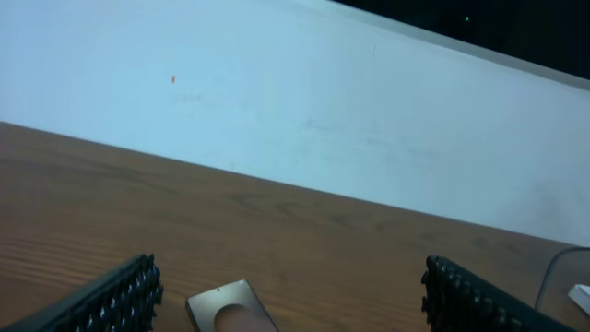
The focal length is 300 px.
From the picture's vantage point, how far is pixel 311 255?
470 mm

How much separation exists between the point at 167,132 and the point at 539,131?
805 mm

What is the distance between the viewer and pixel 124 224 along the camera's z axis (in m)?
0.421

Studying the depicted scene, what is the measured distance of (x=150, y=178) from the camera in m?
0.540

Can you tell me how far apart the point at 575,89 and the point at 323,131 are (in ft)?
1.786

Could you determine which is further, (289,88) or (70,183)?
(289,88)

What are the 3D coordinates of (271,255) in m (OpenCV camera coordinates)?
(-0.040, 0.133, 0.445)

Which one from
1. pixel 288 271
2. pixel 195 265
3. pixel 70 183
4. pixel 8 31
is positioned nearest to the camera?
pixel 195 265

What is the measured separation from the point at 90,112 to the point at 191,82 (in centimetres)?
20.9

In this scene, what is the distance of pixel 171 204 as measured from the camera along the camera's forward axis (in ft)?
1.610

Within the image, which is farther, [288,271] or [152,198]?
[152,198]

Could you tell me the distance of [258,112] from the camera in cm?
59.9

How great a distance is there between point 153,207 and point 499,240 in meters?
0.749

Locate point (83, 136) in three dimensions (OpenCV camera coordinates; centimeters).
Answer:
(-43.2, -6.1, 59.6)

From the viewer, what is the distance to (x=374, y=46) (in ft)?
1.855

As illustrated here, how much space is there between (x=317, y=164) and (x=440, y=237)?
305mm

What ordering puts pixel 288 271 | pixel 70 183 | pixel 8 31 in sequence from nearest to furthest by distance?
pixel 288 271 → pixel 70 183 → pixel 8 31

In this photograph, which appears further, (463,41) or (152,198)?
(463,41)

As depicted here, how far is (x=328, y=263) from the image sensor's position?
465 mm

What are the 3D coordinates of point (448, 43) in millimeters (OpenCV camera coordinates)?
(290, -237, 573)

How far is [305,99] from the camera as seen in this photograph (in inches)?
23.44

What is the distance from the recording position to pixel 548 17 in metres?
0.575

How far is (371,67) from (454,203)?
39.5 cm
